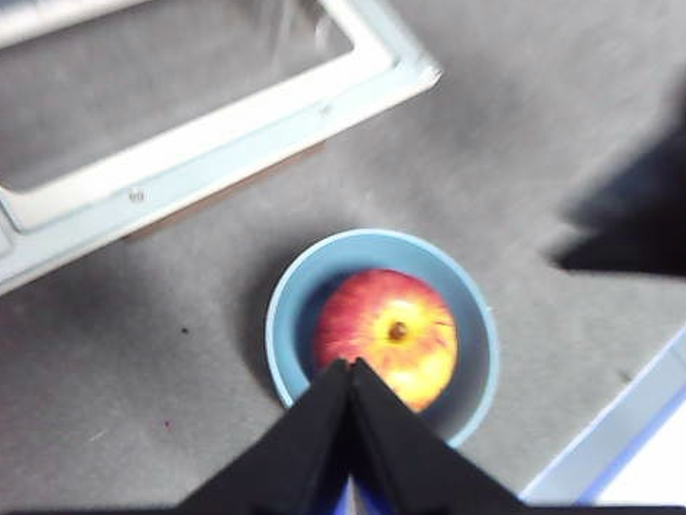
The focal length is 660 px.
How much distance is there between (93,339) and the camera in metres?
0.34

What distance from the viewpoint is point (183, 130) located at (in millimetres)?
354

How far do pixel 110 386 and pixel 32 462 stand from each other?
0.157ft

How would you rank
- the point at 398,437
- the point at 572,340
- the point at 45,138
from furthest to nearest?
the point at 572,340 > the point at 45,138 > the point at 398,437

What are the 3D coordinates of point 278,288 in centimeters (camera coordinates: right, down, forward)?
(-3.4, 1.6, 34.4)

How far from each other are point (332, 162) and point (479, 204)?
0.10m

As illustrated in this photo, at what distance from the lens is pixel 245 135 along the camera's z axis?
36.2cm

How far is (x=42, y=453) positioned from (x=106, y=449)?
0.094 ft

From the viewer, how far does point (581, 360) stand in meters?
0.41

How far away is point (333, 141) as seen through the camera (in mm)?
432

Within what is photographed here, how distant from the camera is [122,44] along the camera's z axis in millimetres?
417

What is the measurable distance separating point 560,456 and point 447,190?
180 millimetres

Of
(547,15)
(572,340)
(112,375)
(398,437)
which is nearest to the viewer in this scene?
(398,437)

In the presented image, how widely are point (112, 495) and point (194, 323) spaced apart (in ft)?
0.31

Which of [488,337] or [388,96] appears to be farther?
[388,96]

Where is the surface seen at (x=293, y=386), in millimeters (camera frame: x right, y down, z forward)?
(-25, 64, 327)

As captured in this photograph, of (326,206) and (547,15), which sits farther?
(547,15)

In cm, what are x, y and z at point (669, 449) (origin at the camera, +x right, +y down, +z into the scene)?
(20.2, 11.9, 41.0)

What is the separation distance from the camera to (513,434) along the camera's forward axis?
15.13 inches

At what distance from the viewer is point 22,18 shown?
0.36 meters

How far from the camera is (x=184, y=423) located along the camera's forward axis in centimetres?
34.0

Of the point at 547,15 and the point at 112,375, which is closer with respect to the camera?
the point at 112,375

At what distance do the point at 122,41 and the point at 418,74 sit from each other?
189 millimetres
